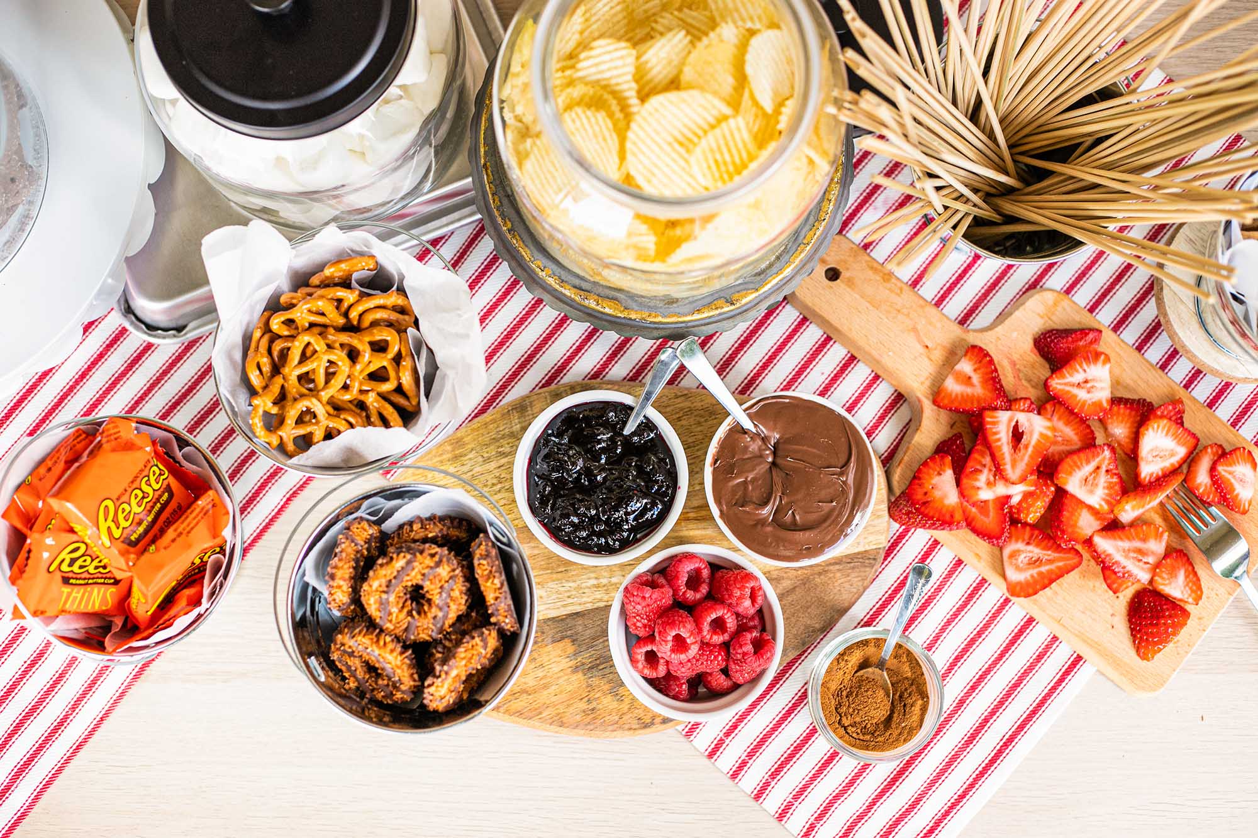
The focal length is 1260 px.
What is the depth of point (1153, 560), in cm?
65.7
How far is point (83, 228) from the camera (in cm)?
57.4
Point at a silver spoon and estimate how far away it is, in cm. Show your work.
Pixel: (898, 627)
Endpoints: (887, 710), (922, 564)
Apparent span = sqrt((922 - 887)^2 + (710 - 564)^2) = 150 px
Real span: about 7.6 cm
Depth = focal length * real span / apparent span = 1260 * 7.6 / 150 = 63.8 cm
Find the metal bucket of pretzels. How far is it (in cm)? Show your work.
Pixel: (339, 345)
Endpoints: (211, 287), (475, 400)
Apparent span = sqrt((475 - 211)^2 + (400 - 287)^2) = 287 px
Real span: about 13.4 cm
Depth = focal length * real span / apparent span = 1260 * 13.4 / 287 = 58.8 cm
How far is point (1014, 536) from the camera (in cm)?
65.6
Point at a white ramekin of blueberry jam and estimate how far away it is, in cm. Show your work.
Pixel: (599, 478)
Endpoints: (523, 434), (674, 522)
Apparent span = sqrt((674 - 523)^2 + (522 - 434)^2) = 175 px
Real span: about 8.8 cm
Depth = focal length * real span / apparent span = 1260 * 8.8 / 175 = 63.4 cm
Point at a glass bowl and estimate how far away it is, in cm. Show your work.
Pixel: (321, 622)
Endpoints: (293, 529), (512, 682)
Apparent span = sqrt((512 - 293)^2 + (682 - 529)^2) = 267 px
Real span: about 13.1 cm
Depth = focal length * real span / apparent span = 1260 * 13.1 / 267 = 61.8 cm
